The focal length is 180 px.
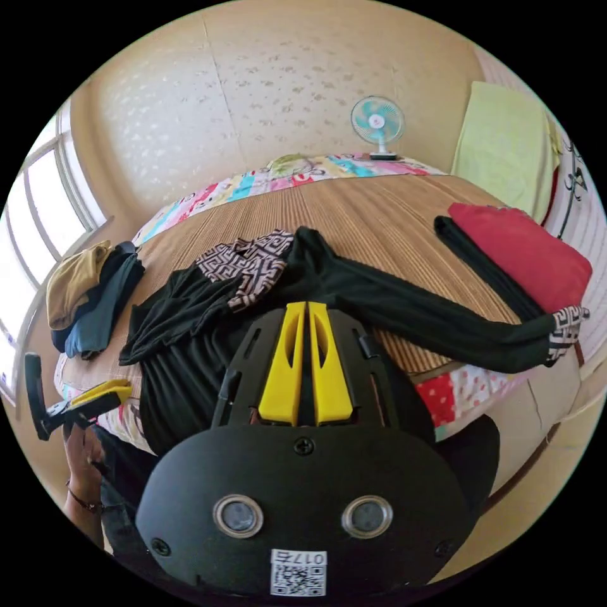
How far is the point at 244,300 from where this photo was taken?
271mm

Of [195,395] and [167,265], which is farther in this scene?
[167,265]

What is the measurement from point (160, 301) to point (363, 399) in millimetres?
447

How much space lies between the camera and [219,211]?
0.683 metres

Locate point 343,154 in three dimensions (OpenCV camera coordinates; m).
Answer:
(0.347, -1.299, 1.126)

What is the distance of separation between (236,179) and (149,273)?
3.587ft

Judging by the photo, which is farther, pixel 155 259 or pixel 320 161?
pixel 320 161

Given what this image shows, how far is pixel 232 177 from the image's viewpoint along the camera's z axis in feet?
3.842

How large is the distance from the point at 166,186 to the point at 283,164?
1.140 metres

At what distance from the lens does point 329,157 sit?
3.593 ft

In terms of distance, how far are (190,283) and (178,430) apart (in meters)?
0.309

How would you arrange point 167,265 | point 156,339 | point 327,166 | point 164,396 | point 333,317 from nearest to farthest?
point 333,317, point 164,396, point 156,339, point 167,265, point 327,166

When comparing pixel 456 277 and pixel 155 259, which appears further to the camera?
pixel 155 259

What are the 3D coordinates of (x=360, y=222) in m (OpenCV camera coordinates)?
(0.151, -0.228, 0.418)

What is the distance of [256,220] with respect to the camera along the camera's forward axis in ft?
1.761

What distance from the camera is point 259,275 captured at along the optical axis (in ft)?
1.015

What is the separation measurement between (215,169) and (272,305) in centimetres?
161.8

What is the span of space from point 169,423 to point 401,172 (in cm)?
125.4

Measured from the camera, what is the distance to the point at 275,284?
300mm

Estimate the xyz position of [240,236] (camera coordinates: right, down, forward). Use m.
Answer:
(-0.184, -0.217, 0.484)

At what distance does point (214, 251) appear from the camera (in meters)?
0.414

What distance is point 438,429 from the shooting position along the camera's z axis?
0.453 feet

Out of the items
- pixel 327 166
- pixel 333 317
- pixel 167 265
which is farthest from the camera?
pixel 327 166
